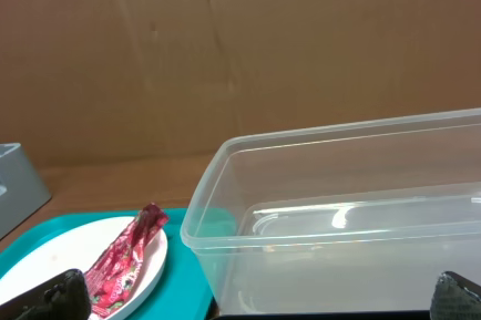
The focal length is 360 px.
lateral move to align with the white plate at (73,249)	left 22.8 cm
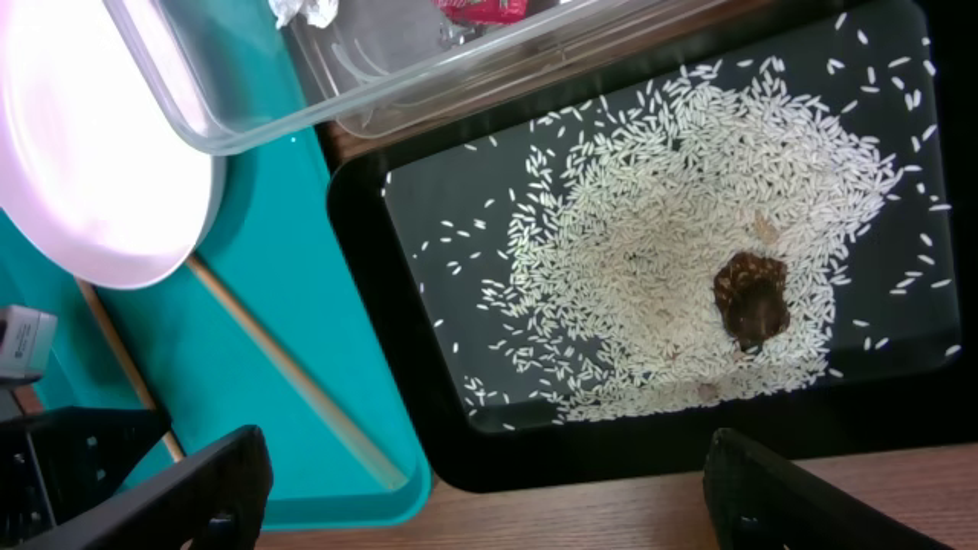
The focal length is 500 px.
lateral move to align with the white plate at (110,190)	left 23.6 cm
